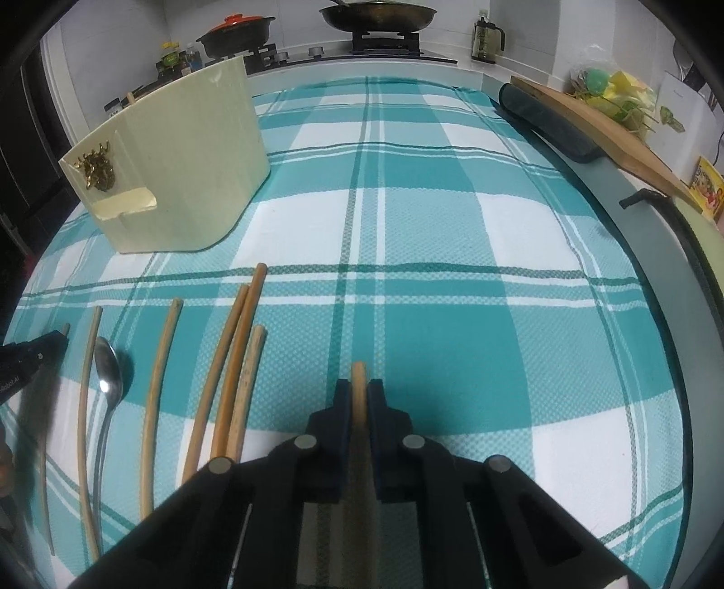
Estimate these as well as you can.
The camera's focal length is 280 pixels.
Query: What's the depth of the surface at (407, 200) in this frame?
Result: The depth is 19.3 cm.
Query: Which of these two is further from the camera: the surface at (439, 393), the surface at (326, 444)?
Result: The surface at (439, 393) is deeper.
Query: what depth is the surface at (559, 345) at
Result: About 12.7 cm.
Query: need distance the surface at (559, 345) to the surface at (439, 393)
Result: I get 7.9 cm.
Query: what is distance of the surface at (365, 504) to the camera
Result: Estimated at 9.7 cm.
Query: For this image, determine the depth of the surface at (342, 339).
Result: 13.9 cm.
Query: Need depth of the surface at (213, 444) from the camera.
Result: It's 10.9 cm away.
